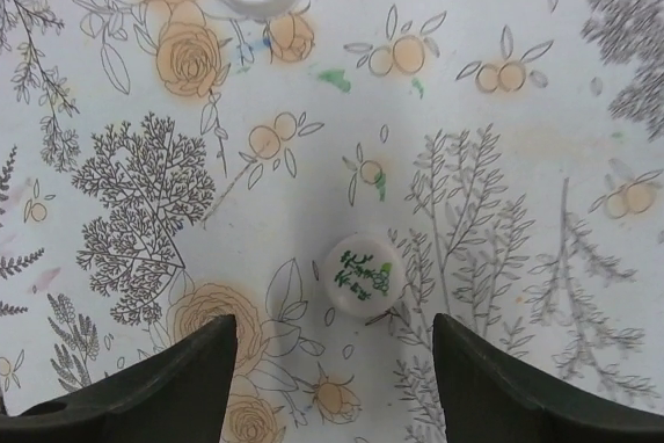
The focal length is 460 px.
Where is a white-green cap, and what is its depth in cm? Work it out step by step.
Pixel: (360, 277)
Edges: (333, 247), (392, 306)
Size in the image = √((392 - 333)² + (306 - 247)²) = 83 px
Actual size ≈ 3.1 cm
Depth = focal length · actual size / size in the image = 460 · 3.1 / 83 = 17.2 cm
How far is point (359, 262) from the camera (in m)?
0.17
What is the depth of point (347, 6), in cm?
16.1
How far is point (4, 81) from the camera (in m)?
0.18
